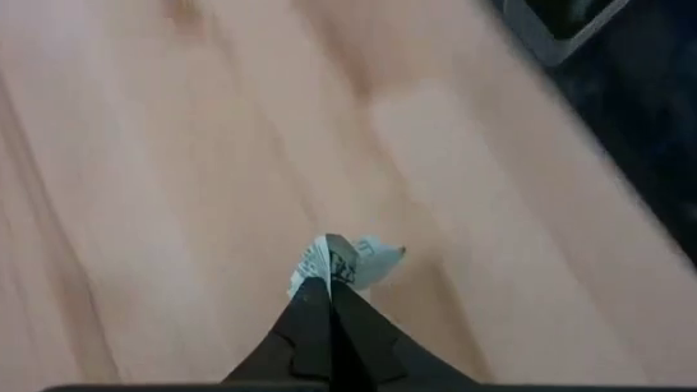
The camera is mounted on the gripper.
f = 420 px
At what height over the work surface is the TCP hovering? The tips are 3.9cm up.
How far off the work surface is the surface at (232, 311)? It's 0.0cm up.
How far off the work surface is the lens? It's 14.5cm up.
